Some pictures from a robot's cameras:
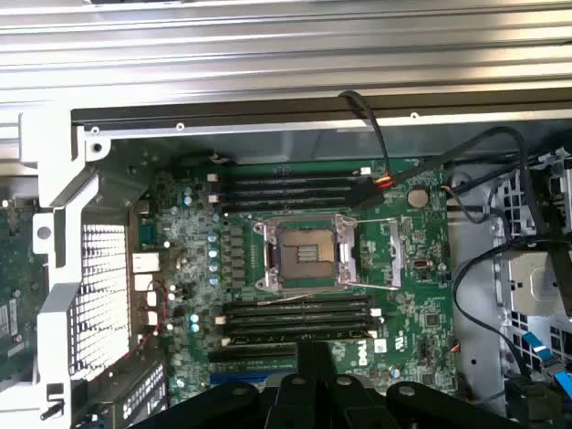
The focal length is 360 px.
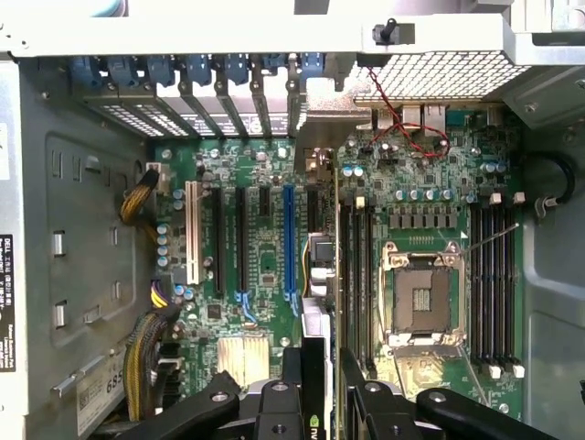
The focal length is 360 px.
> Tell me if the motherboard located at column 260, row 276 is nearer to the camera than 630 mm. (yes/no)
Yes.
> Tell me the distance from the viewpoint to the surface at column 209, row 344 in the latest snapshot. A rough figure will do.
315 mm.
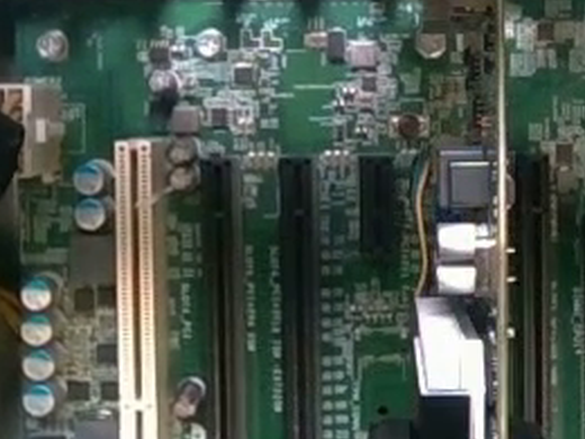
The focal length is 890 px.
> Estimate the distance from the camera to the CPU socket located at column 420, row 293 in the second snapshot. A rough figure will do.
315 mm.
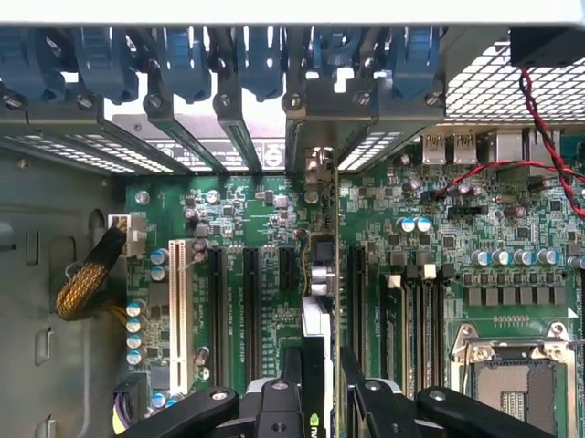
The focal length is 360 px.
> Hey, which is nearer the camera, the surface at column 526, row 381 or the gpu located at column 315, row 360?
The gpu located at column 315, row 360.
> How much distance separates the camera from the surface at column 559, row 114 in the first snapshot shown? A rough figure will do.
210 mm.
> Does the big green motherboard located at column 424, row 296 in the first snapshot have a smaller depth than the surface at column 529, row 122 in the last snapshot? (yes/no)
No.
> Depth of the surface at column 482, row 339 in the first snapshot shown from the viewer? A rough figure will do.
364 mm.
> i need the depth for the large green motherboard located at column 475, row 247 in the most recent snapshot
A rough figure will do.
217 mm.
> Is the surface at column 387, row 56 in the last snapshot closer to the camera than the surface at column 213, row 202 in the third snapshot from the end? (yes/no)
Yes.
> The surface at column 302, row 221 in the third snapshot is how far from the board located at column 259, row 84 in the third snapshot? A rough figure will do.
38 mm.
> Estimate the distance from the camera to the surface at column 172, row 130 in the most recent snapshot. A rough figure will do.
119 mm.
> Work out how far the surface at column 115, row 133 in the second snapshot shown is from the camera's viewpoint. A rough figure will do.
259 mm.
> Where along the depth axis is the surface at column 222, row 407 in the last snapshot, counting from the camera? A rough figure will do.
96 mm.
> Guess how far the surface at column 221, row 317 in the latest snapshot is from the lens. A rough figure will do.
212 mm.
